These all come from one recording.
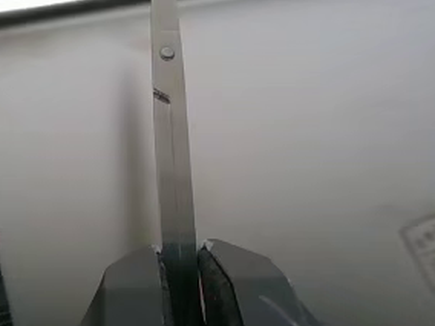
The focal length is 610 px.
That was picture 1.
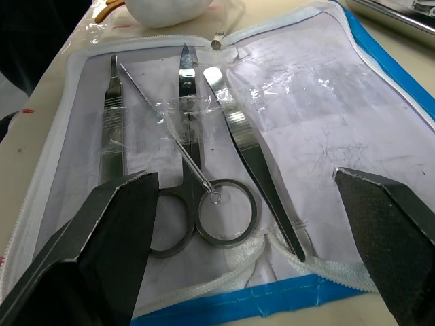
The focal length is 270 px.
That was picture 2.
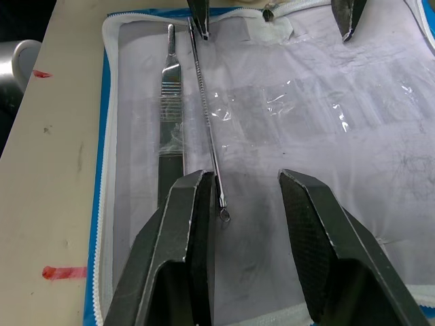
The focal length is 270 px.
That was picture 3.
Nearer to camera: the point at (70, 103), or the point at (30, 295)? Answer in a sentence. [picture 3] The point at (70, 103) and the point at (30, 295) differ in depth, and the closer of them is the point at (30, 295).
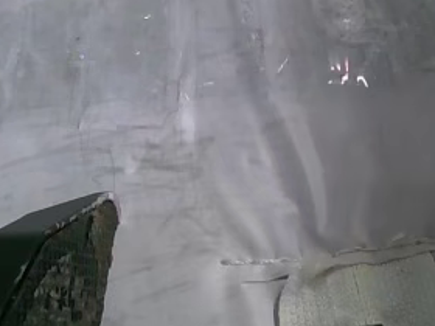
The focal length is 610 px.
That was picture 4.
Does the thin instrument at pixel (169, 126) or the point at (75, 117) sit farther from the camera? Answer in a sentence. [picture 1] Comparing the point at (75, 117) and the thin instrument at pixel (169, 126), the more distant object is the point at (75, 117).
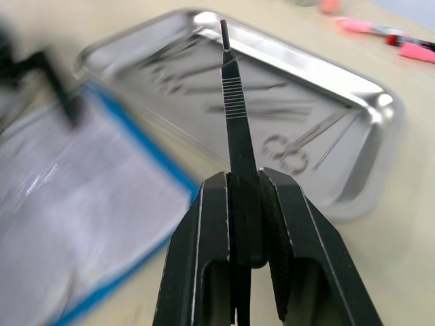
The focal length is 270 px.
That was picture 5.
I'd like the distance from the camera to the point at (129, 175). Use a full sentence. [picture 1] The distance from the camera to the point at (129, 175) comes out to 129 mm.
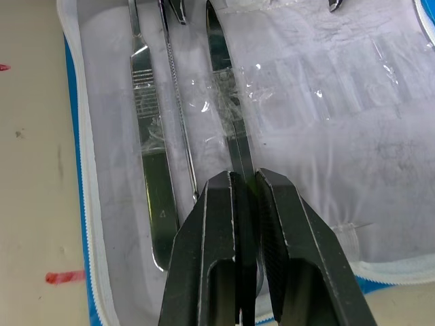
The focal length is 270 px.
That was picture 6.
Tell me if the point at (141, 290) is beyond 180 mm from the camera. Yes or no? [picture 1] No
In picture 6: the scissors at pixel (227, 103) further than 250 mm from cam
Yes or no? No
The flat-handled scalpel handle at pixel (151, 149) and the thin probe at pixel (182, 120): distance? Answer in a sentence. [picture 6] Between the flat-handled scalpel handle at pixel (151, 149) and the thin probe at pixel (182, 120), the distance is 18 mm.
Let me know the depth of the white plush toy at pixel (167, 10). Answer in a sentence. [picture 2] The camera sees the white plush toy at pixel (167, 10) at a depth of 187 mm.
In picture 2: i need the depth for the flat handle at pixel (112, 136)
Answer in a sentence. Measured from the camera, the flat handle at pixel (112, 136) is 133 mm away.
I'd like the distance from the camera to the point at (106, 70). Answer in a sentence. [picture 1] The range from the camera to the point at (106, 70) is 144 mm.
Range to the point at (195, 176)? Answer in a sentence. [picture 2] The image puts the point at (195, 176) at a depth of 113 mm.
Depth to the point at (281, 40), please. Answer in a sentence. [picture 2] Along the camera's viewing axis, the point at (281, 40) is 174 mm out.
